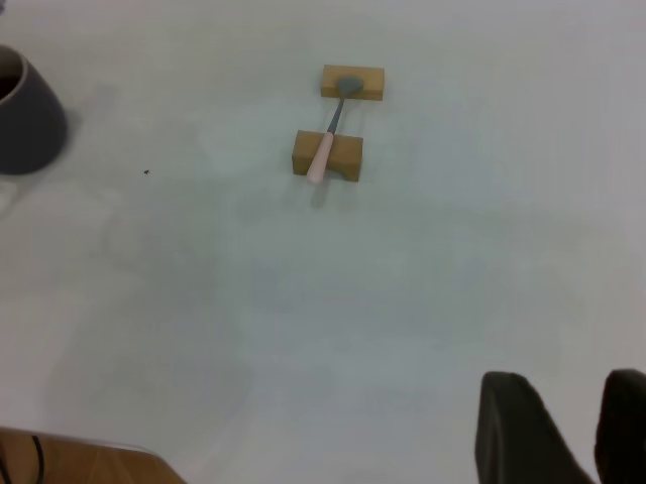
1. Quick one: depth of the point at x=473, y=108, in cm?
approximately 59.9cm
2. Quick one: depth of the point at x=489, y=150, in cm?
approximately 57.4cm
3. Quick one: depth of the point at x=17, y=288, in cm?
approximately 50.8cm
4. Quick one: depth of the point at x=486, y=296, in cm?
approximately 50.2cm
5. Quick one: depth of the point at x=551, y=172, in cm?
approximately 56.1cm
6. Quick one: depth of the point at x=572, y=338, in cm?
approximately 48.4cm
